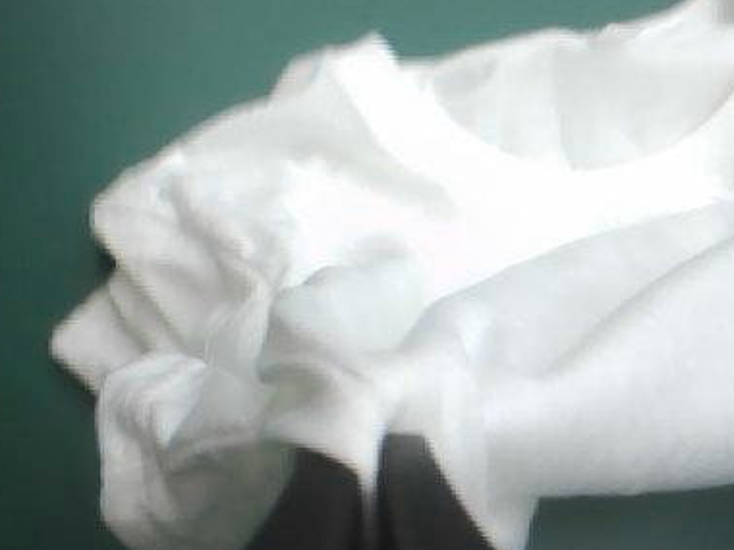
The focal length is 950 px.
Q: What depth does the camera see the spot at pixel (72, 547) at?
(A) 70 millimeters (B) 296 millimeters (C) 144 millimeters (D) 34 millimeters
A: (B) 296 millimeters
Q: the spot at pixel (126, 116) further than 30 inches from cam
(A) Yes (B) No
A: (B) No
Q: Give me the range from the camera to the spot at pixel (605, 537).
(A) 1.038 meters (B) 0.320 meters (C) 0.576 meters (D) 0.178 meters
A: (B) 0.320 meters
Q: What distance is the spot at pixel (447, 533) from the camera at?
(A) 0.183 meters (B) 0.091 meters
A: (B) 0.091 meters
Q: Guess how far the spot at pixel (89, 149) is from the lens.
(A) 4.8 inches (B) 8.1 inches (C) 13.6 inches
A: (C) 13.6 inches
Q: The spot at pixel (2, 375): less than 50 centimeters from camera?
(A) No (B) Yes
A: (B) Yes
